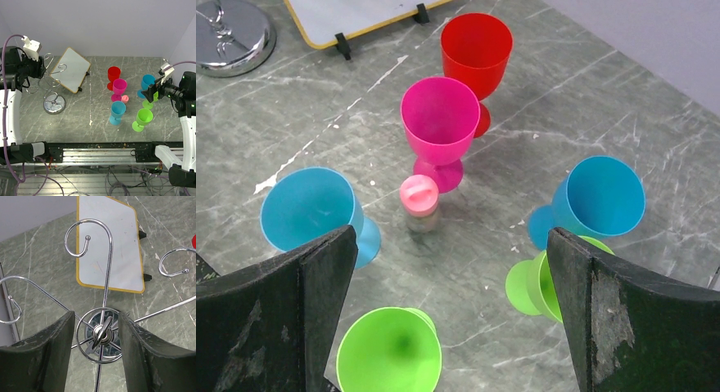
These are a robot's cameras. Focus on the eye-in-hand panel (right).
For the fingers to line up with the small pink-capped bottle seen at (x=419, y=199), the hand should shift 4.5 centimeters left.
The small pink-capped bottle seen at (x=419, y=199) lies ahead of the gripper tips, along the gripper axis, by 13.0 centimeters.
